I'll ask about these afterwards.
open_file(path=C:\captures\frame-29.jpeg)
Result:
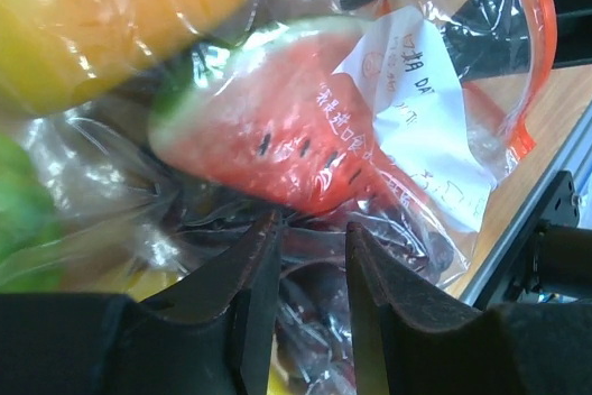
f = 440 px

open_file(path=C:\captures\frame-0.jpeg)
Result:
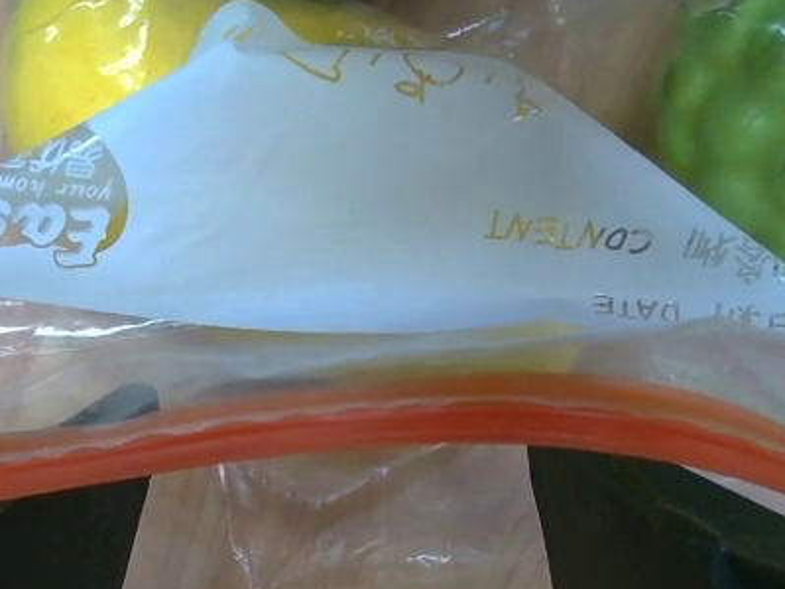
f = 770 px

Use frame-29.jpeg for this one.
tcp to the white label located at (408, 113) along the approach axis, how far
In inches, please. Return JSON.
{"estimate_in": 1.3}

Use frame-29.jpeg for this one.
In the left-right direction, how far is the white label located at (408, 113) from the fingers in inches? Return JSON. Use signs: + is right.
{"right_in": 1.3}

